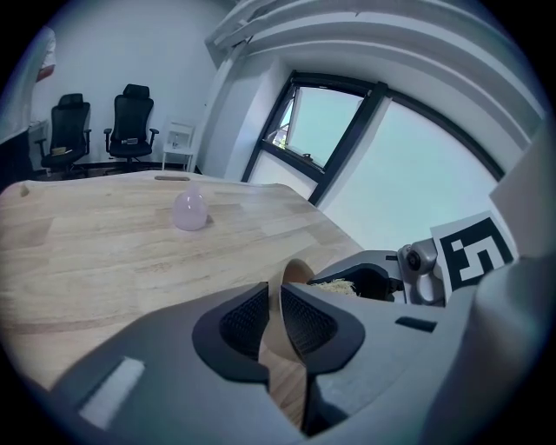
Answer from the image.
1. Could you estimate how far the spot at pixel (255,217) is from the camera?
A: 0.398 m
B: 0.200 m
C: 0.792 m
A
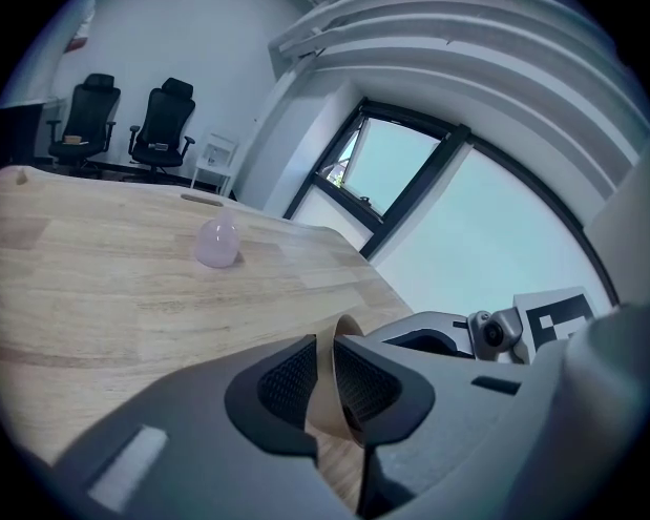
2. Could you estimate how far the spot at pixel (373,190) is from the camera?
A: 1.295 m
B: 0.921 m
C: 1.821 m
A
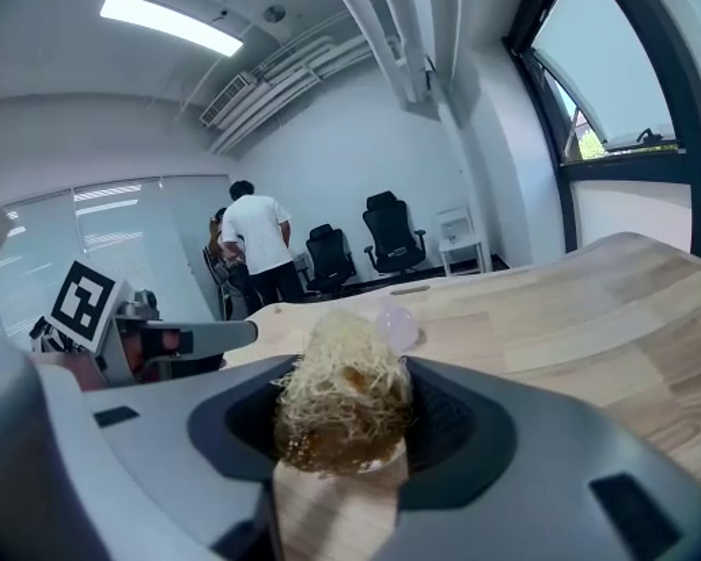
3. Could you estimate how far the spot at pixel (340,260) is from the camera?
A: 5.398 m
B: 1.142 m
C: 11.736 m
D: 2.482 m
D
